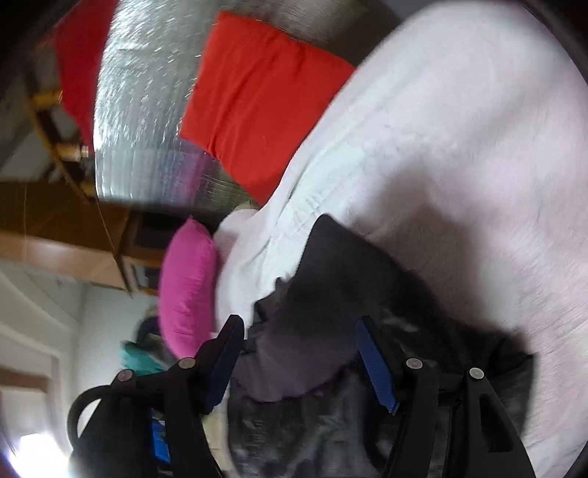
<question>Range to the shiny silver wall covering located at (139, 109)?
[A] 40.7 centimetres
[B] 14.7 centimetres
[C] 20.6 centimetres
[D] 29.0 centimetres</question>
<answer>A</answer>
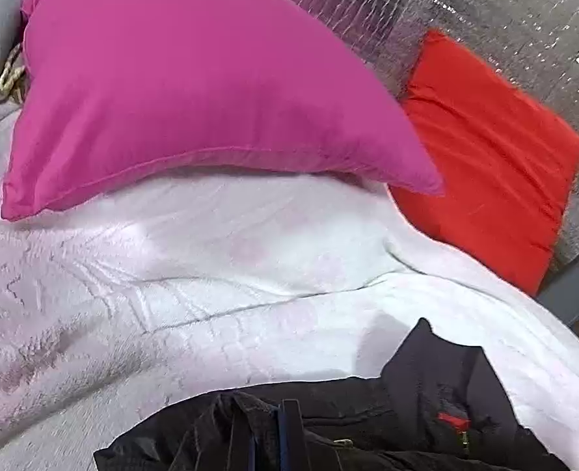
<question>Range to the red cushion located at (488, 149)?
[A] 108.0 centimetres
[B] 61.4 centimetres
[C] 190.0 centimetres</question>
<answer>B</answer>
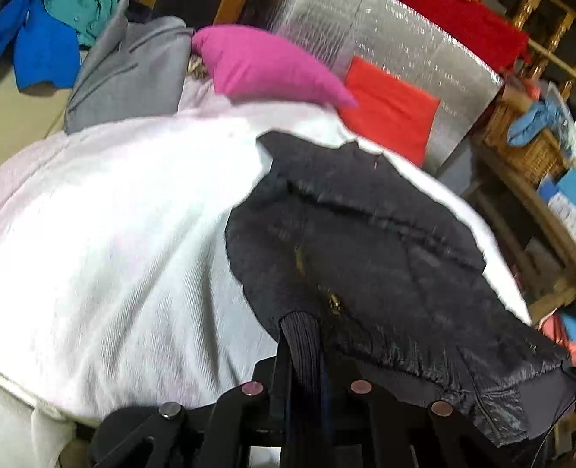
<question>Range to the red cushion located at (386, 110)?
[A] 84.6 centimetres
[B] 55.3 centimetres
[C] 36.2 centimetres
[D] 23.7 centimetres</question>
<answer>A</answer>
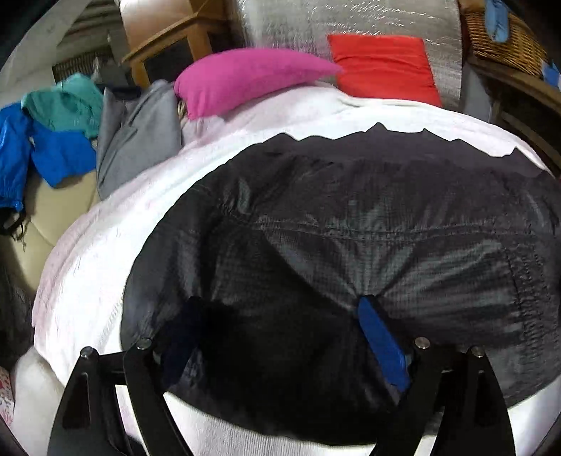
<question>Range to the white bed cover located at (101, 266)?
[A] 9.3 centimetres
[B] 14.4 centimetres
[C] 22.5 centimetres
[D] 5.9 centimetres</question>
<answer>C</answer>
